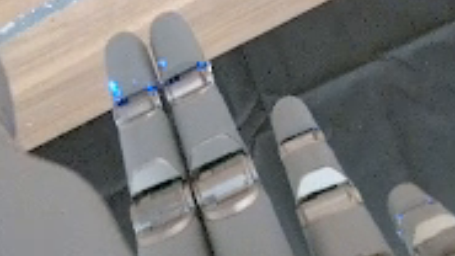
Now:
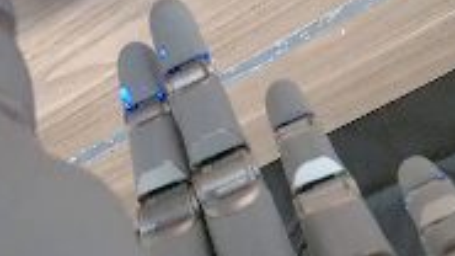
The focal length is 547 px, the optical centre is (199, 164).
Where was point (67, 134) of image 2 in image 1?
out of view
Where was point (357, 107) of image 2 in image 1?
out of view
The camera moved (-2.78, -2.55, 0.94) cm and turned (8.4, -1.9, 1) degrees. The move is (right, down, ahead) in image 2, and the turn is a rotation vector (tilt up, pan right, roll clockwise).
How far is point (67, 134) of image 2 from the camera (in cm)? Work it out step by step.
Match in image 1: out of view, so can't triangulate
Depth by eye: about 31.4 cm
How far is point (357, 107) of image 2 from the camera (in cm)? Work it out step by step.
Match in image 1: out of view, so can't triangulate
Depth by eye: about 53.1 cm
